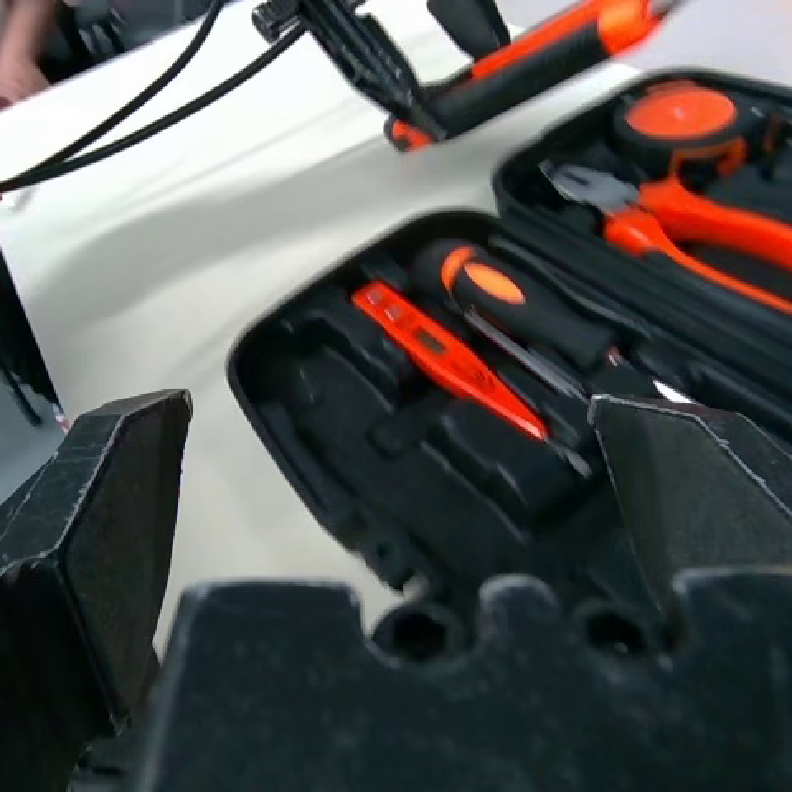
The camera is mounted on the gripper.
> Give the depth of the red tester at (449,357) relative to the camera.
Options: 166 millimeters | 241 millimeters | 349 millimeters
241 millimeters
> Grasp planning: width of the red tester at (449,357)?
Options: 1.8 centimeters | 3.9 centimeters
1.8 centimeters
